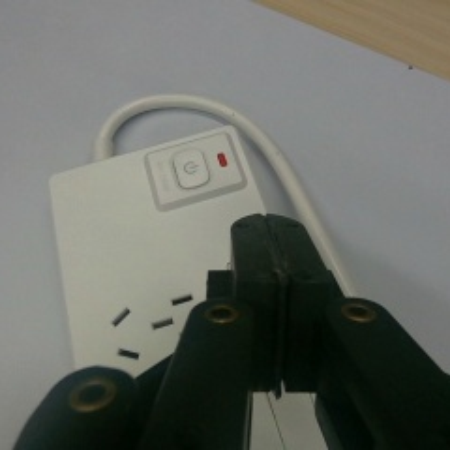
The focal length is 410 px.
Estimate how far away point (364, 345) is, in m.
0.063
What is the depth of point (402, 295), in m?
0.173
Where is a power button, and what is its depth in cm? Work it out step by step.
Pixel: (192, 171)
Opposite edges: (177, 172), (206, 164)
Span in the image = sqrt((206 - 177)^2 + (172 - 164)^2) = 30 px
Real span: about 1.2 cm
Depth = focal length * real span / span in the image = 410 * 1.2 / 30 = 16.4 cm
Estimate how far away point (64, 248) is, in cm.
16.2
